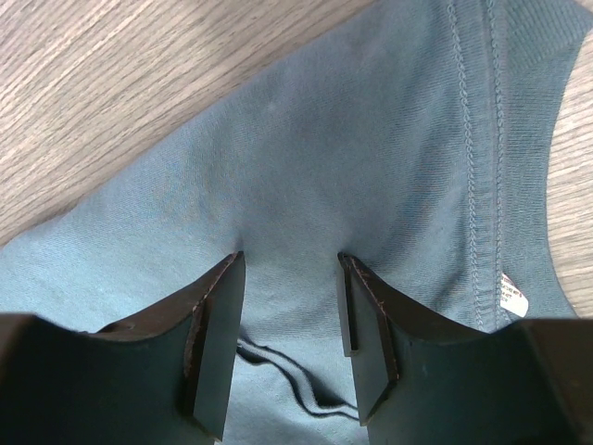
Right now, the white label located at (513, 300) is 8.8 cm from the gripper tips.
